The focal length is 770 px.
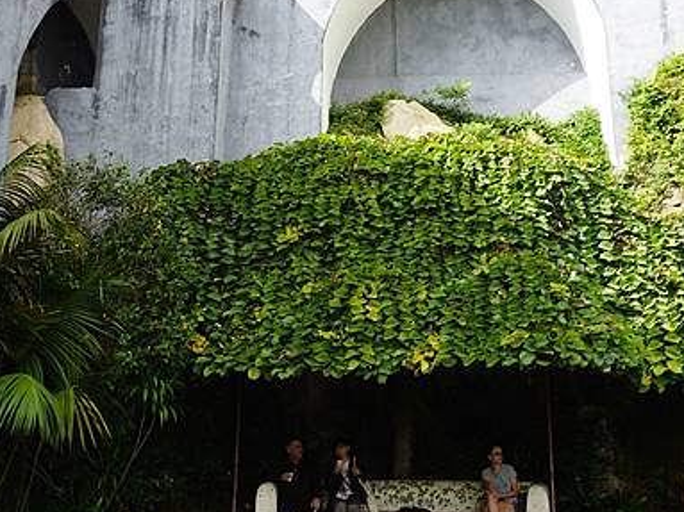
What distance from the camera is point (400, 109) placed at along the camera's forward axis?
43.4 ft

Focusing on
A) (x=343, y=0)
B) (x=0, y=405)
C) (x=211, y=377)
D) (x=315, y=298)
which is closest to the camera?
(x=0, y=405)

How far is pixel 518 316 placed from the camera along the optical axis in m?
7.51

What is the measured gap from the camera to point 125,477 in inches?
336

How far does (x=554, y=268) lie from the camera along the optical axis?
7.78 metres

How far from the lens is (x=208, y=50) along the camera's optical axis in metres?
11.6

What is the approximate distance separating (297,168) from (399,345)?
2.38m

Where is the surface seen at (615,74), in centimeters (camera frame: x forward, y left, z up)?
(1215, -440, 294)

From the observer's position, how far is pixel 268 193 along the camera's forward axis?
862 centimetres

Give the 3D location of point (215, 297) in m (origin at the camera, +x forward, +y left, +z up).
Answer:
(8.15, 1.30, -0.43)

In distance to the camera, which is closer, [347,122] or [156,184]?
[156,184]

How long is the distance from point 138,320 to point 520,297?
151 inches

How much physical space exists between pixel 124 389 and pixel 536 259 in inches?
171

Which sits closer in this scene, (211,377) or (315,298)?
(315,298)

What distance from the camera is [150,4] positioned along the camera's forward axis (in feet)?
38.9

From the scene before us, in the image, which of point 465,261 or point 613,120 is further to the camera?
point 613,120

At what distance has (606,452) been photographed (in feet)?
32.4

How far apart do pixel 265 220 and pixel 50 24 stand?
305 inches

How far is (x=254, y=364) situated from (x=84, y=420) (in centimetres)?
166

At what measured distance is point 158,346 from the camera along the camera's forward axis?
7.84 meters

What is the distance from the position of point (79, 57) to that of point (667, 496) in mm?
12151

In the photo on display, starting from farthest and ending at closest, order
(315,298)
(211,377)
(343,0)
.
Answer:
1. (343,0)
2. (211,377)
3. (315,298)

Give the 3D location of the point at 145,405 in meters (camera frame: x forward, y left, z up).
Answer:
(8.10, 2.00, -1.54)
